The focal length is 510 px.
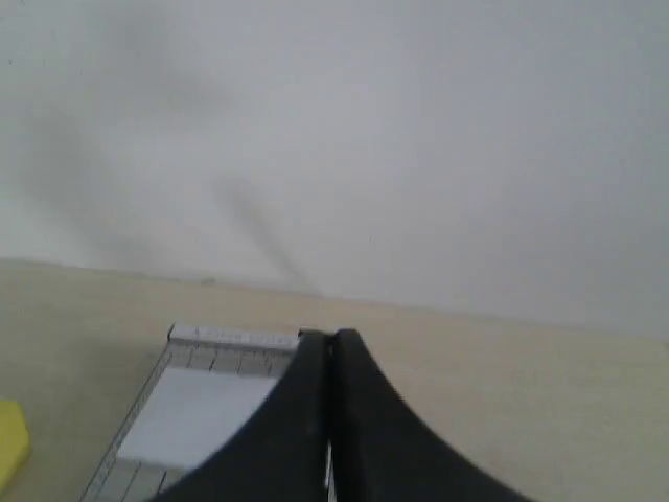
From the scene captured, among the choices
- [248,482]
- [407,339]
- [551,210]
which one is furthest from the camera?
[407,339]

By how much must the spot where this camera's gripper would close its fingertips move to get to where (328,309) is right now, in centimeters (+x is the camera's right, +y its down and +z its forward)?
(-0.5, 6.8, 53.4)

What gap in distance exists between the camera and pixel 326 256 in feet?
2.11

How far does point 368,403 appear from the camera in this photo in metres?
0.08

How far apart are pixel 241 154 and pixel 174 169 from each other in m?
0.09

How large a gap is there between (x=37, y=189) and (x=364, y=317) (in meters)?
0.44

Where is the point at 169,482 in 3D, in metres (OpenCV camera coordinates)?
(-0.122, 0.189, 0.390)

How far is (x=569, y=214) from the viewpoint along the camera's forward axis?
0.57 meters

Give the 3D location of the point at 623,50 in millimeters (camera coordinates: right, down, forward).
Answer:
(268, -166, 480)

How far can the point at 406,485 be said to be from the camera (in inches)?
2.43

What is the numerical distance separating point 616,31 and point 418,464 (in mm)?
520

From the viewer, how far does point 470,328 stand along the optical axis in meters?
0.64

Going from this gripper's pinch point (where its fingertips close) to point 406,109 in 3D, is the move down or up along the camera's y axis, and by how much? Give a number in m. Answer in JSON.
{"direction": "up", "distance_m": 0.157}

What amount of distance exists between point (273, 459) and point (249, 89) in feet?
1.69

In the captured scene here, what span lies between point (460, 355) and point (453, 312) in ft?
0.25

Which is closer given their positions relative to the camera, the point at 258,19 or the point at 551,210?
the point at 258,19

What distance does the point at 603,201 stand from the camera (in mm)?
558

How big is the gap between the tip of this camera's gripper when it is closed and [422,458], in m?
0.05

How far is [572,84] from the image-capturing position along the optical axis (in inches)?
19.71

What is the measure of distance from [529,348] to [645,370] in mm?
127

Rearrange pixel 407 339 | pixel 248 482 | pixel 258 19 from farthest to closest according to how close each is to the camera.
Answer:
1. pixel 407 339
2. pixel 258 19
3. pixel 248 482

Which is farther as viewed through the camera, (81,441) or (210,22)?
(210,22)

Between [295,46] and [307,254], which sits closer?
[295,46]

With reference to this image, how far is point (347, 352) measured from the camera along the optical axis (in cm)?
10.2

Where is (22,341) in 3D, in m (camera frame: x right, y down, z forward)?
(-0.338, 0.121, 0.566)

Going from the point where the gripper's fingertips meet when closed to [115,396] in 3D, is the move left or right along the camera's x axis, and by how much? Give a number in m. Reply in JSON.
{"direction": "left", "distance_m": 0.211}

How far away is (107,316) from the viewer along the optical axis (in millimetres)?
614
